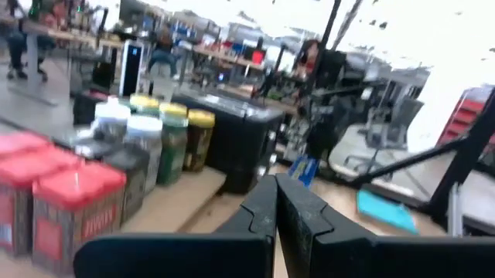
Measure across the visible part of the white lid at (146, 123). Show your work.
Physical size: about 4.3 cm
Edge pixels: (128, 121), (161, 126)
Apparent size = sqrt((161 - 128)^2 + (126 - 121)^2) = 33 px
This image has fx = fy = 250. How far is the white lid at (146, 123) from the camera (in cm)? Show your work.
Distance from the camera = focal length * physical size / apparent size = 250 * 4.3 / 33 = 32.6 cm
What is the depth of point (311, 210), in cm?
7.0
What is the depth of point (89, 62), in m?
3.370
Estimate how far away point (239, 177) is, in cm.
50.5
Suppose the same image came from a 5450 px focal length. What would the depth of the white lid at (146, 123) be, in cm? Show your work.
Distance from the camera = focal length * physical size / apparent size = 5450 * 4.3 / 33 = 710.2 cm
